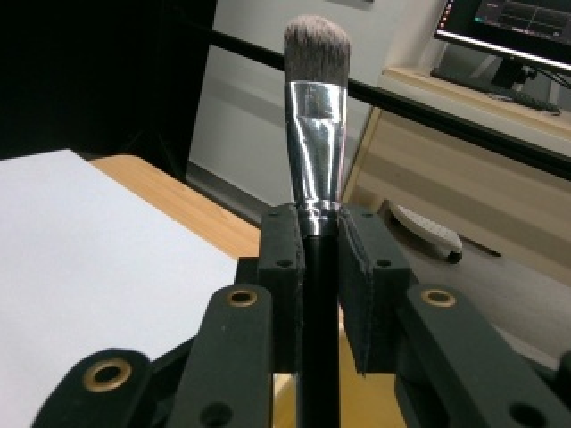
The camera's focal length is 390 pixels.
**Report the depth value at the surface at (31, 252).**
The surface at (31, 252) sits about 33.6 centimetres away.

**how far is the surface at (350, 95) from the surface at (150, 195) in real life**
Close to 69.0 centimetres.

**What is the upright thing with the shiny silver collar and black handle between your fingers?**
A makeup brush.

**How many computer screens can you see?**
I can see one computer screen.

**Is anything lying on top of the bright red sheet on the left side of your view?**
The sheet is white, not red.

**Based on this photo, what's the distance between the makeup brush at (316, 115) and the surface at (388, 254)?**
It comes to 3.8 centimetres.

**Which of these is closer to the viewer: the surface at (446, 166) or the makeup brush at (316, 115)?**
The makeup brush at (316, 115) is the nearer one.

